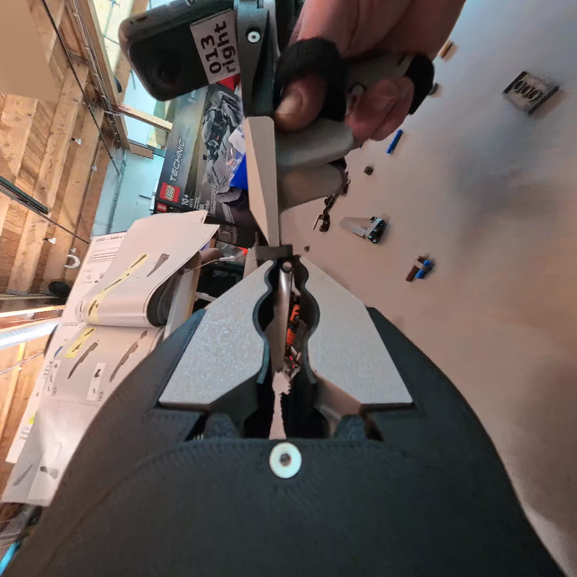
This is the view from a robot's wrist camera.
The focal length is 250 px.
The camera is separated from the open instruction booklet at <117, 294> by 16.1 in.
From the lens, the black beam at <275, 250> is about 5.6 in away.
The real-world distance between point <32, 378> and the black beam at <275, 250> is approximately 267.1 in.
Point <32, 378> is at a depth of 184.5 in.
